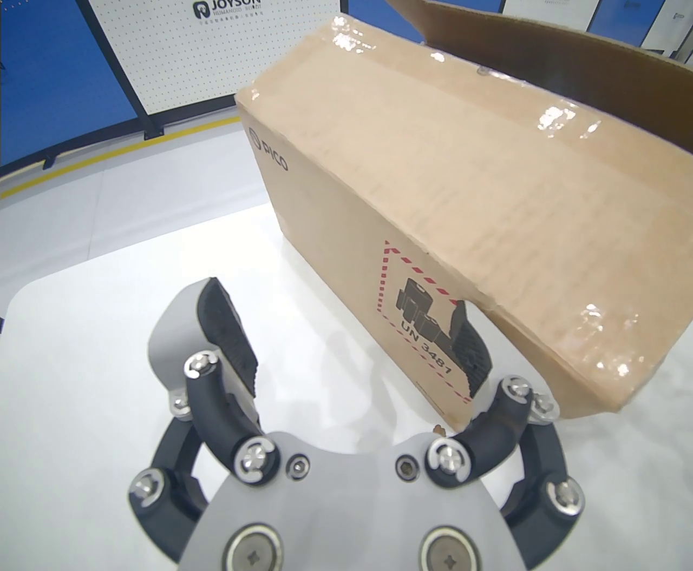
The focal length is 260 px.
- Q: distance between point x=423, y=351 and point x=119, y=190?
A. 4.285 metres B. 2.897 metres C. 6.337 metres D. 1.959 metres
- D. 1.959 metres
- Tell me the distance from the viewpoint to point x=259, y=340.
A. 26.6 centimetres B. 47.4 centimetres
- A. 26.6 centimetres
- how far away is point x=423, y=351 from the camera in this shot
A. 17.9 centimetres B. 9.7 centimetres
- A. 17.9 centimetres
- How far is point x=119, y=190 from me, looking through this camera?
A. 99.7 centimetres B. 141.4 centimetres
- B. 141.4 centimetres
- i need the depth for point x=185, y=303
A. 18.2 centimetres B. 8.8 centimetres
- B. 8.8 centimetres
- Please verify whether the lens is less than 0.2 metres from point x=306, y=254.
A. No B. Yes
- A. No
